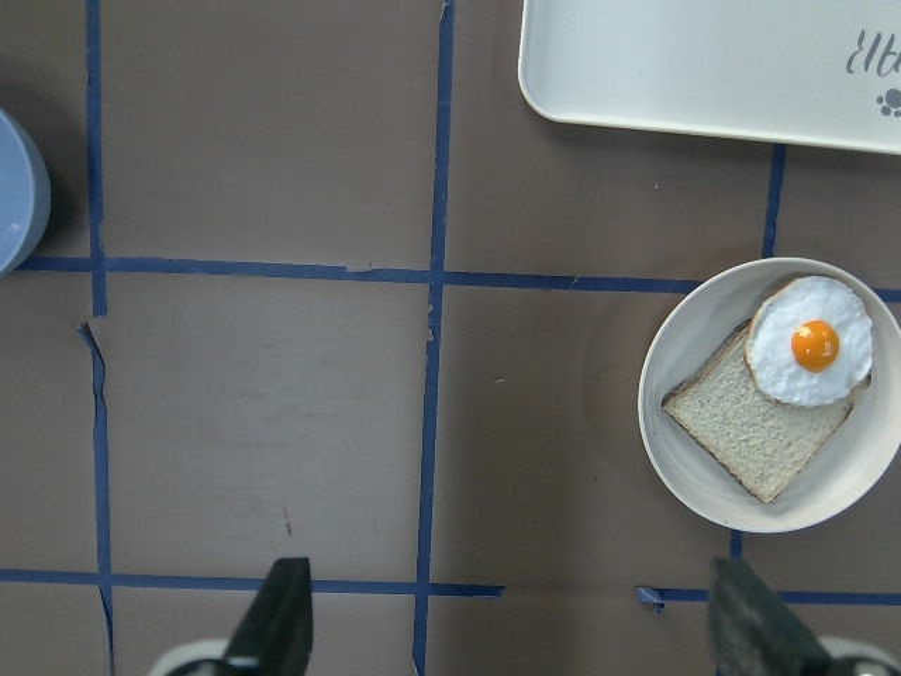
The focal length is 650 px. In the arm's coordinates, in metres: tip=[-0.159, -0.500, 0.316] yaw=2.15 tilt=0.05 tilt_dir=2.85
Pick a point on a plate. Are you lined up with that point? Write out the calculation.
Plate: pixel (855, 457)
Where the gripper would land: (459, 381)
Error right in the picture ≈ 0.294 m
Error up in the picture ≈ -0.063 m
Picture right, in the arm's axes = (cos(yaw), sin(yaw)) = (cos(2.15), sin(2.15)) = (-0.547, 0.837)
Picture up, in the arm's axes = (-sin(yaw), cos(yaw)) = (-0.837, -0.547)
Move = error right · picture right + error up · picture up = 0.294 · (-0.547, 0.837) + (-0.063) · (-0.837, -0.547) = (-0.108, 0.281) m
Target = tip + move = (-0.159, -0.500) + (-0.108, 0.281) = (-0.267, -0.219) m
Length of the move = √((-0.108)² + 0.281²) = 0.301 m
Lined up (within 0.02 m)? 0.301 ≥ 0.02, so no
